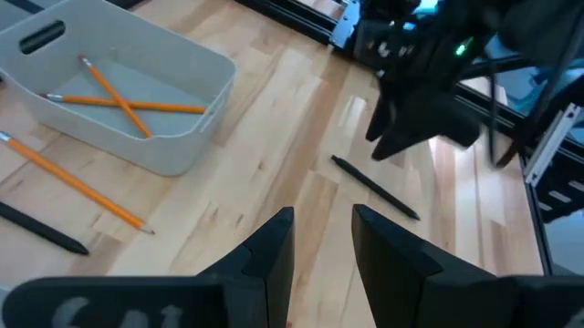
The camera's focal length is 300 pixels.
**Question:** If you stood in front of the camera, facing it, which way, right or left, would you turn your head to look straight at the orange pencil at (76, 99)?
**Answer:** right

**Question:** If someone said the black pen at (343, 164) is to the right of the orange pencil at (76, 99) in this photo, would they be wrong?
**Answer:** no

**Question:** Sweeping left in the camera image, does the gripper travel toward or away from the black pen at (343, 164)?
**Answer:** away from

